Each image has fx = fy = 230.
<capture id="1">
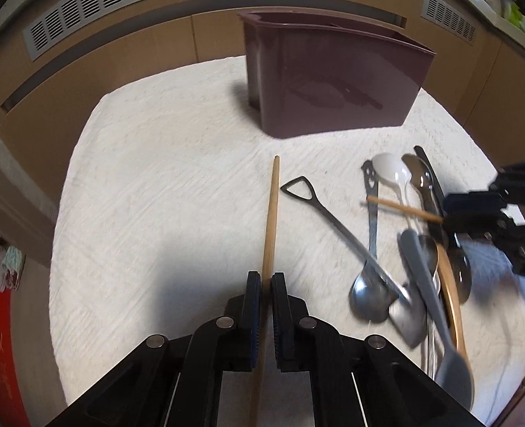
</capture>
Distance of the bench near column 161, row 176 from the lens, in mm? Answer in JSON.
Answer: {"result_mm": 173}
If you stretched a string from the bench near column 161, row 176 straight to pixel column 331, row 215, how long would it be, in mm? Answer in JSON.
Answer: {"result_mm": 137}
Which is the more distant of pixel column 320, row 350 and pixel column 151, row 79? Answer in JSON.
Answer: {"result": "pixel column 151, row 79"}
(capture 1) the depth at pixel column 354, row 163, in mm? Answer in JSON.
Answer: {"result_mm": 180}
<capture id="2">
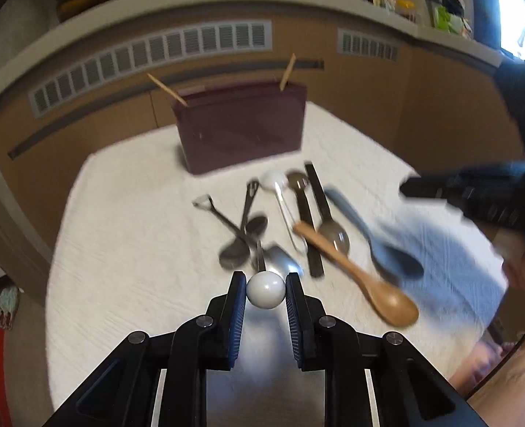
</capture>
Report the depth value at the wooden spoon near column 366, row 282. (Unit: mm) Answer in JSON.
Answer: {"result_mm": 172}
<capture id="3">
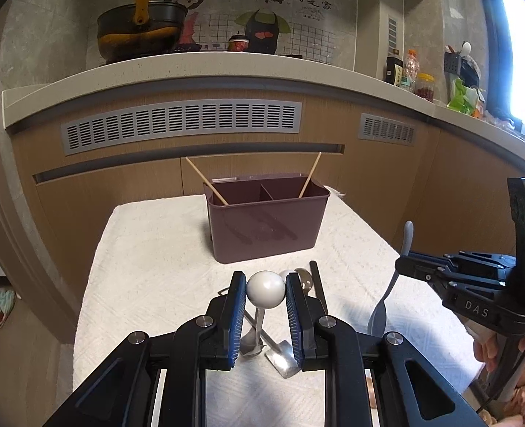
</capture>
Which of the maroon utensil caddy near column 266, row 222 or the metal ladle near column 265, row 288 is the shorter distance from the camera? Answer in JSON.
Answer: {"result": "metal ladle"}
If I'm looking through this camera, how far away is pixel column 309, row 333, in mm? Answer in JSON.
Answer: {"result_mm": 70}
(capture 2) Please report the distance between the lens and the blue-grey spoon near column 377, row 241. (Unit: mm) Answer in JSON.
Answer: {"result_mm": 210}
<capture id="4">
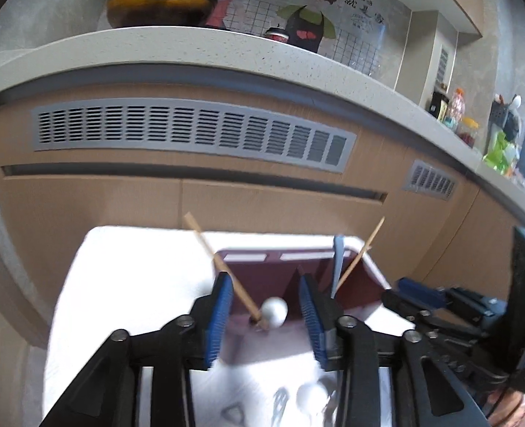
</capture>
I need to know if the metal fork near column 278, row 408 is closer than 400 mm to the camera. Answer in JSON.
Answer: {"result": true}
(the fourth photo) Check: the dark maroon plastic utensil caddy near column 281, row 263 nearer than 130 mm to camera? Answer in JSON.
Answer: {"result": false}
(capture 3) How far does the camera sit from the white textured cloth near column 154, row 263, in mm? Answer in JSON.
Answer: {"result_mm": 327}
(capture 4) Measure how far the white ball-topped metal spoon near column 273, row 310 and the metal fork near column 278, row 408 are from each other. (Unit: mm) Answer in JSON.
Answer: {"result_mm": 137}
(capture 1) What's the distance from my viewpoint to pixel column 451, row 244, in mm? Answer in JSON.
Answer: {"result_mm": 135}
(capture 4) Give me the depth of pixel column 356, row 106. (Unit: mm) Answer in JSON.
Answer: {"result_mm": 339}
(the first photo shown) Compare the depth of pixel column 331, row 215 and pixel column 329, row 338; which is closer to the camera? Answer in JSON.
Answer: {"result": "pixel column 329, row 338"}
